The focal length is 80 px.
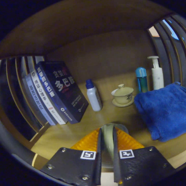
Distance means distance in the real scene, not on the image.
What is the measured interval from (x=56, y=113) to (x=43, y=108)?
5.5 cm

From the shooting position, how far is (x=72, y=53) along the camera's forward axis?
1.158ft

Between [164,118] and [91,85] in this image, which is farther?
[91,85]

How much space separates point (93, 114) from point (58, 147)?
18.9cm

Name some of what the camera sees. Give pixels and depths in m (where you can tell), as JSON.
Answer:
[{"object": "lidded cup", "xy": [122, 95], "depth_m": 0.260}, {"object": "pale bowl", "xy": [108, 137]}, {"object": "blue towel", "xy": [170, 110], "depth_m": 0.117}]

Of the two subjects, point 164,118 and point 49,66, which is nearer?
point 164,118

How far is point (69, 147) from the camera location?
173 millimetres

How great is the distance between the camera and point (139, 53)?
0.293 meters

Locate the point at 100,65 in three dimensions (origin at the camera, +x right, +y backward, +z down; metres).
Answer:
(0.028, -0.351, -0.138)

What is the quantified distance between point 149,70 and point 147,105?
241 millimetres

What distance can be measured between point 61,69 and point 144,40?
15.59 inches

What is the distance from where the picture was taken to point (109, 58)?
0.333 meters

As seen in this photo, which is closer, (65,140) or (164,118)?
(164,118)

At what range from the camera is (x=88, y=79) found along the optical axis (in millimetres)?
383

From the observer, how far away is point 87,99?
16.38 inches

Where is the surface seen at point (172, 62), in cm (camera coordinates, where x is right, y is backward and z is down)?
(26.6, -17.4, -13.1)

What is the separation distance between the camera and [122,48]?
0.995 ft

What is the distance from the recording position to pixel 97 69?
35.9 centimetres
